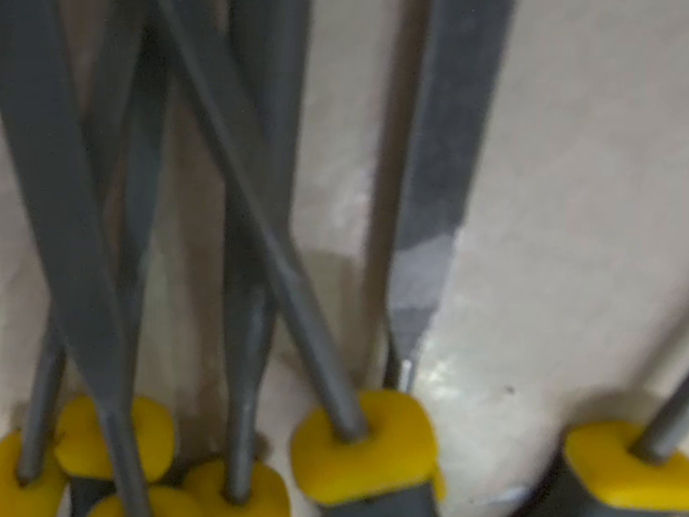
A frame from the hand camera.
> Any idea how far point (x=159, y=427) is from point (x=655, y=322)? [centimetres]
Around 6.7 cm
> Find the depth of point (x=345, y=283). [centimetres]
Around 7.2 cm
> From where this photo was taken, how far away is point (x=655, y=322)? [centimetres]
Around 8.6 cm
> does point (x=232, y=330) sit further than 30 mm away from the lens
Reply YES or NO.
YES
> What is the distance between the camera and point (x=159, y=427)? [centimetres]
Around 7.3 cm
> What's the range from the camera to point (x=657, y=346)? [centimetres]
Around 8.8 cm
